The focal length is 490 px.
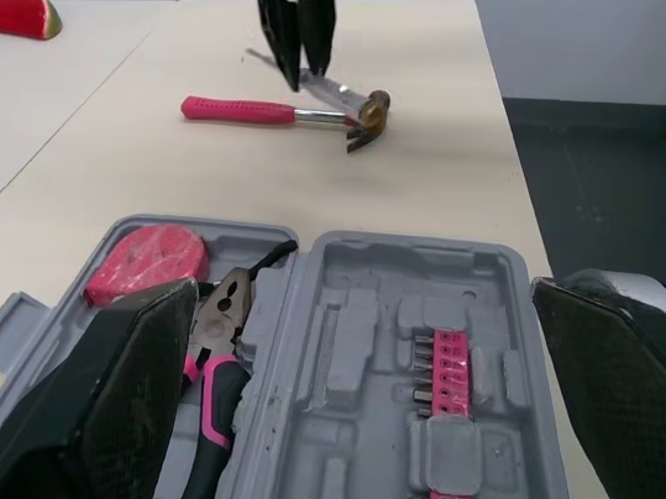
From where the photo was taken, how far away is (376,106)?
0.383 metres

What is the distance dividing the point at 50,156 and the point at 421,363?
0.341 m

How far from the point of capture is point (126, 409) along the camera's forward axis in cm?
6.5

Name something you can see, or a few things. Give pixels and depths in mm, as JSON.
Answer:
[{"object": "pink-handled hammer", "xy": [284, 111], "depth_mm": 406}]

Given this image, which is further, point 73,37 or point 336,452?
point 73,37

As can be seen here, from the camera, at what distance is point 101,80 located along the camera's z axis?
0.486 meters

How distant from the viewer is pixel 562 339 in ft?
0.296

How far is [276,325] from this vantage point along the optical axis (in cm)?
23.9

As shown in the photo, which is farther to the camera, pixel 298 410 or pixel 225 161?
pixel 225 161

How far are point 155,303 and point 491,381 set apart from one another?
0.178 meters

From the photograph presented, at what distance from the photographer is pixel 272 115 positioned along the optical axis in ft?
1.334

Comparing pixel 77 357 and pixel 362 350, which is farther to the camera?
pixel 362 350

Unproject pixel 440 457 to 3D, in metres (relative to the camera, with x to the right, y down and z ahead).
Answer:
(0.043, 0.083, 0.194)

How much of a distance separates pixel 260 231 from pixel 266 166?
9.9cm

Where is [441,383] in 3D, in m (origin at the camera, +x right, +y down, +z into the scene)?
(0.048, 0.060, 0.218)

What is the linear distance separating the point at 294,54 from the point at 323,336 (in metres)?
0.163

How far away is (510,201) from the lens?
33.7 centimetres

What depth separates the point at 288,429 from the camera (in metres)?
0.202
